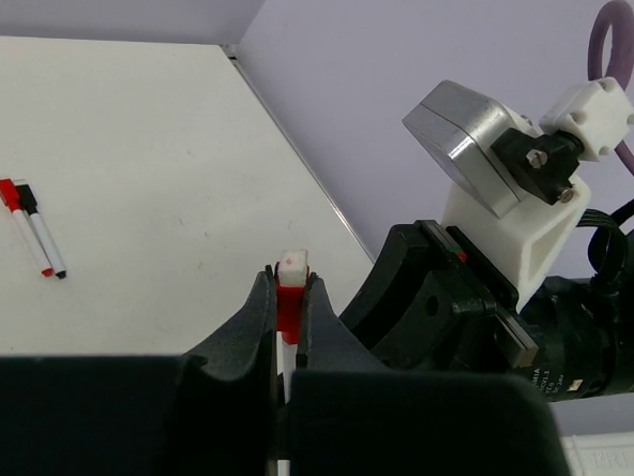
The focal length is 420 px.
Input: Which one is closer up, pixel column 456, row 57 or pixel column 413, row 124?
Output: pixel column 413, row 124
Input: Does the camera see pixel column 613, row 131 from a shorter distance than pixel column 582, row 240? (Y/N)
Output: Y
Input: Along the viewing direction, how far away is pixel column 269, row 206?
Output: 64.7 centimeters
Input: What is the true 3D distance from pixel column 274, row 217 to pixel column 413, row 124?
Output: 49.7 centimeters
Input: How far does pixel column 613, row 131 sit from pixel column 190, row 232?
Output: 48.0 centimeters
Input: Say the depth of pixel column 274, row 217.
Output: 64.4 centimeters
